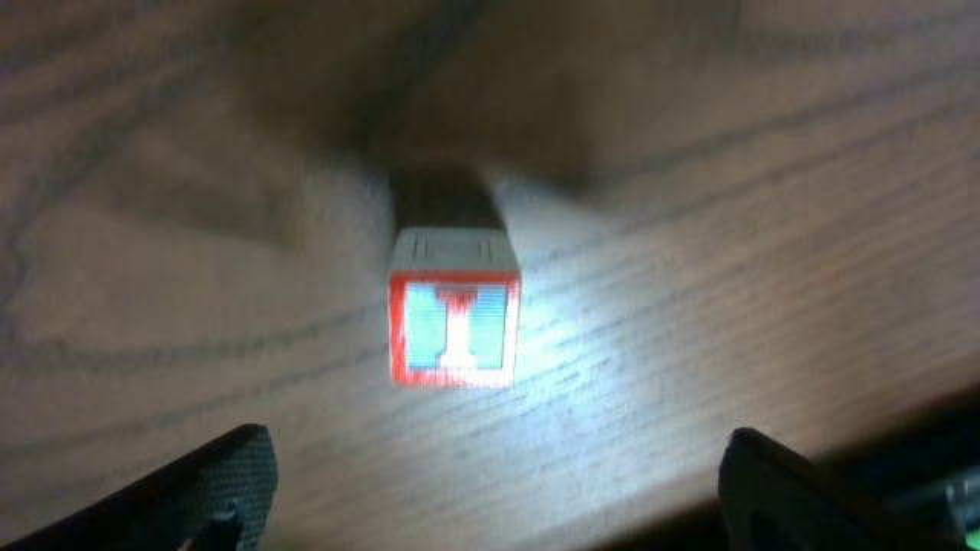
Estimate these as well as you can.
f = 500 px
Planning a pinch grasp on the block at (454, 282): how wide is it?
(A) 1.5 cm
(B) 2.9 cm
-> B
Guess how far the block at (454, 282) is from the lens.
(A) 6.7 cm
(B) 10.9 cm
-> B
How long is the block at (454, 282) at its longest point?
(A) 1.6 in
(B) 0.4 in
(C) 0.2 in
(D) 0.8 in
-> A
